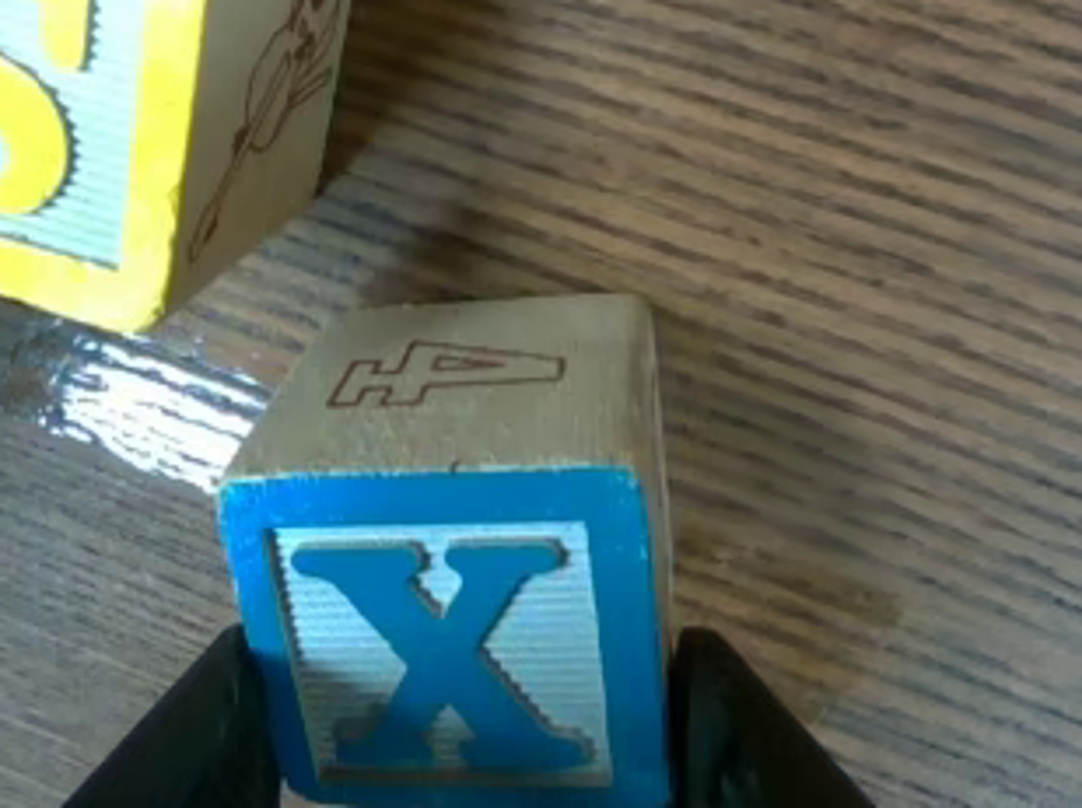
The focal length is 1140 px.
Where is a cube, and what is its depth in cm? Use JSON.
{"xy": [442, 491], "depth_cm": 7.6}
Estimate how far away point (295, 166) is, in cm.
9.5
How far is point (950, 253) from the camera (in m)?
0.094
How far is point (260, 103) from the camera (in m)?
0.082
